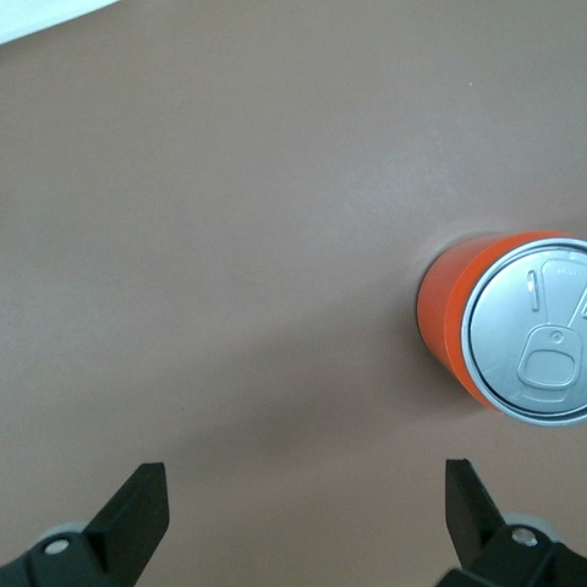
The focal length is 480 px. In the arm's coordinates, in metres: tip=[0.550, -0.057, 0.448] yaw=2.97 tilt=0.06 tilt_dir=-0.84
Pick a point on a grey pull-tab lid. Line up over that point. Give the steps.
Grey pull-tab lid: pixel (557, 318)
Where the gripper would land: (344, 314)
Gap right in the picture ~ 0.190 m
Gap up in the picture ~ 0.019 m
Picture right, in the arm's axes = (cos(yaw), sin(yaw)) = (cos(2.97), sin(2.97)) = (-0.985, 0.171)
Picture up, in the arm's axes = (-sin(yaw), cos(yaw)) = (-0.171, -0.985)
Move = gap right * picture right + gap up * picture up = 0.190 * (-0.985, 0.171) + 0.019 * (-0.171, -0.985) = (-0.190, 0.014) m
Target = tip + move = (0.550, -0.057) + (-0.190, 0.014) = (0.360, -0.043) m
Length of the move = sqrt((-0.190)**2 + 0.014**2) = 0.191 m
Lined up before moving (within 0.02 m)? 0.191 >= 0.02, so no
